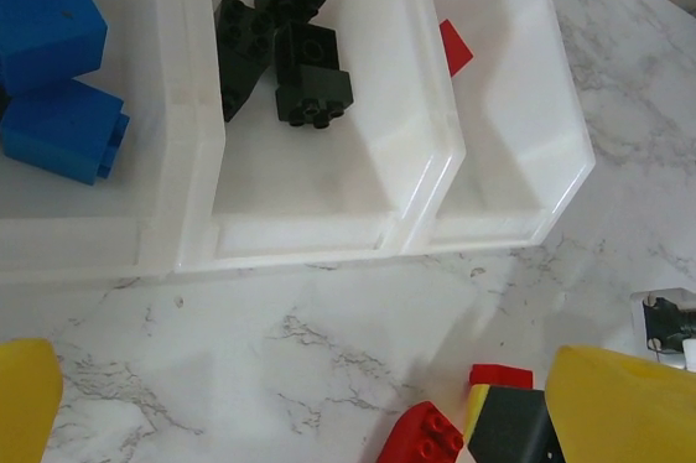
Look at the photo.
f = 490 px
> Hey, is the hand aimed at the blue lego at pixel (65, 126) to within about 0.04 meters? Reply YES or NO.
NO
> What's the along-axis gap between the gripper tips and the blue lego at pixel (65, 126) in metres?
0.118 meters
